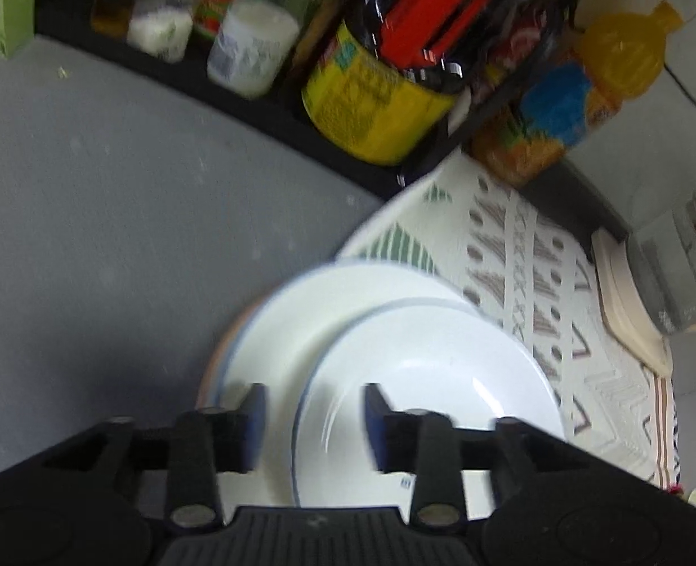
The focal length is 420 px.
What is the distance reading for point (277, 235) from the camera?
0.268 meters

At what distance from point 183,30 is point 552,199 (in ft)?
1.440

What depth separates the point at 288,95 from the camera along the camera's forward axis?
304 mm

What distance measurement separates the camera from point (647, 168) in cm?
44.4

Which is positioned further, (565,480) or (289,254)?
(289,254)

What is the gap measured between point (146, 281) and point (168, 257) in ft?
0.065

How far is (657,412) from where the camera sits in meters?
0.460

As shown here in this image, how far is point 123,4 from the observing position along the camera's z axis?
0.756ft

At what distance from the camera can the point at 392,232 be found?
1.026 feet

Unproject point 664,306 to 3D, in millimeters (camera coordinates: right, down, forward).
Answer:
(383, 25, 399)

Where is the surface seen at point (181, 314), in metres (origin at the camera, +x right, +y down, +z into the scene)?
(-0.090, 0.017, 0.215)

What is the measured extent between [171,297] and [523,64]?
245 mm

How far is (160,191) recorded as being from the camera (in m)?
0.237

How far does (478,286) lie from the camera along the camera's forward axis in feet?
1.112

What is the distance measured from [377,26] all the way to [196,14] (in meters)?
0.151

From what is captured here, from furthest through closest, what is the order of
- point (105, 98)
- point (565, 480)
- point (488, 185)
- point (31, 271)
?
point (488, 185)
point (105, 98)
point (31, 271)
point (565, 480)

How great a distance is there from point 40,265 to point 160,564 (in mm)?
203

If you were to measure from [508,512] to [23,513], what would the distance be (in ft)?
0.268

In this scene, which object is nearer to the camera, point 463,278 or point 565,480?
point 565,480

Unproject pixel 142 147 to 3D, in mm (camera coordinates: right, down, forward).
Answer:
(-134, -90, 243)

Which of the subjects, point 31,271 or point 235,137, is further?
point 235,137

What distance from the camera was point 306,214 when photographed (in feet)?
0.940

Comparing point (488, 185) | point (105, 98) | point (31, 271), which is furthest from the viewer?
point (488, 185)
